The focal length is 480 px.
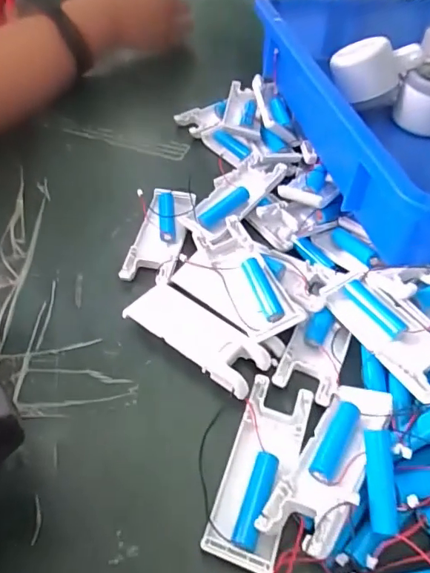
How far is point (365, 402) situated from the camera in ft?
1.011

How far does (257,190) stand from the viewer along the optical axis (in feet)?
1.370

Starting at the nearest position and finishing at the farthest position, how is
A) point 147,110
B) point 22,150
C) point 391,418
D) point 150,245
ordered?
point 391,418, point 150,245, point 22,150, point 147,110

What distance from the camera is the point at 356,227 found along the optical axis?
0.395 m

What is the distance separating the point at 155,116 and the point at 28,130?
0.448 ft

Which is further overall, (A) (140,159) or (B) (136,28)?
(B) (136,28)

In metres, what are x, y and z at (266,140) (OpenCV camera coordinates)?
(0.051, -0.145, 0.461)

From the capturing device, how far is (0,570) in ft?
0.886

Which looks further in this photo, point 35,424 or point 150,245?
point 150,245

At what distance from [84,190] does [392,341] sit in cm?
30.2

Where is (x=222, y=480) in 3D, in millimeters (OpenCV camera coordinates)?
(5, 113, 294)

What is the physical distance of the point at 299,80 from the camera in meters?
0.510

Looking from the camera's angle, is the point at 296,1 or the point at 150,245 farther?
the point at 296,1

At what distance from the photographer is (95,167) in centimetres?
47.4

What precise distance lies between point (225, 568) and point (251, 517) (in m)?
0.030

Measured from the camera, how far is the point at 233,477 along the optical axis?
0.964ft

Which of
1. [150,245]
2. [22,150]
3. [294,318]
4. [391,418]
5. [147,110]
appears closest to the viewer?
[391,418]

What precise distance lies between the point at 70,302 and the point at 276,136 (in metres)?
0.245

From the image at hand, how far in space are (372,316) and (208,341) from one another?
115mm

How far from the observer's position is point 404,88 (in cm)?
44.5

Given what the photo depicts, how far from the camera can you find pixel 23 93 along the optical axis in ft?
1.581

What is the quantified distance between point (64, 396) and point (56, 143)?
28.2 centimetres

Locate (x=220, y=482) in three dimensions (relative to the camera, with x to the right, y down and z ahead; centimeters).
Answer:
(0.3, 11.4, 29.4)
